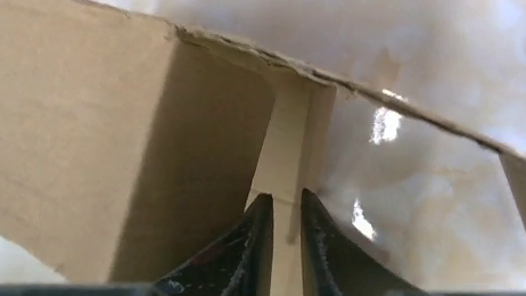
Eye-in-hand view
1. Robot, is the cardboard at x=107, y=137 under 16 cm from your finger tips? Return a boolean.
True
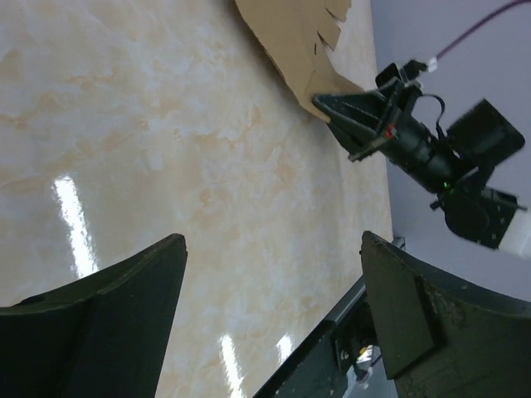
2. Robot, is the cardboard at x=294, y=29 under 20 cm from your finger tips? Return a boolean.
False
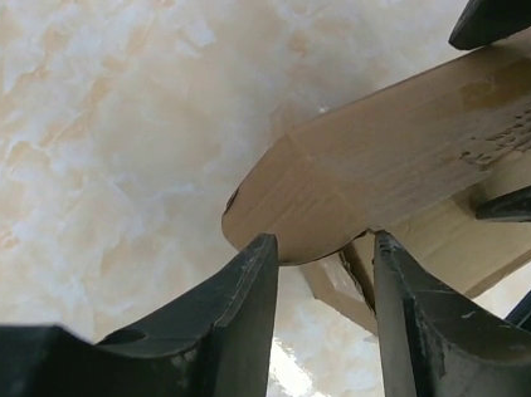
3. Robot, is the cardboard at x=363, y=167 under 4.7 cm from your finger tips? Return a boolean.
True
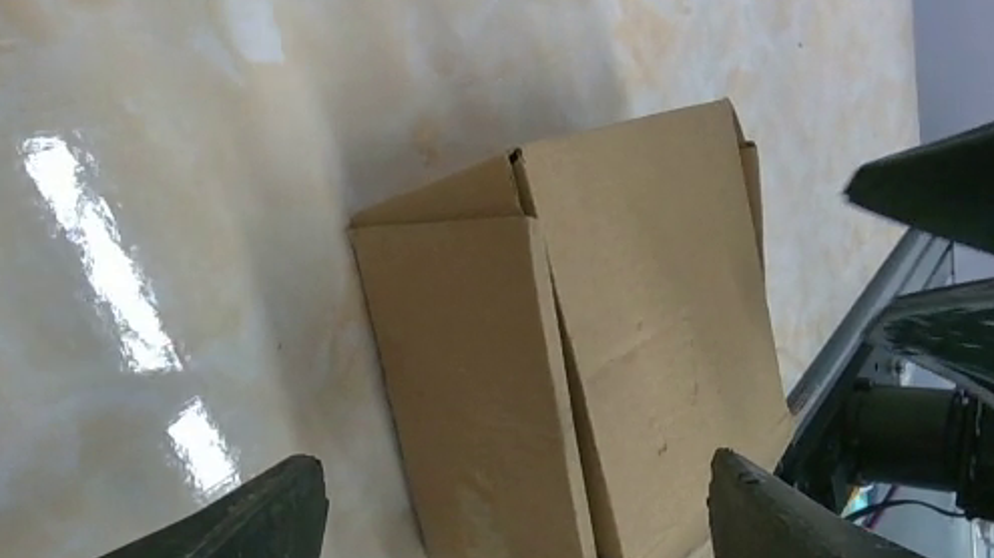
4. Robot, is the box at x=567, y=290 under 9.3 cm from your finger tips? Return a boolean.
True
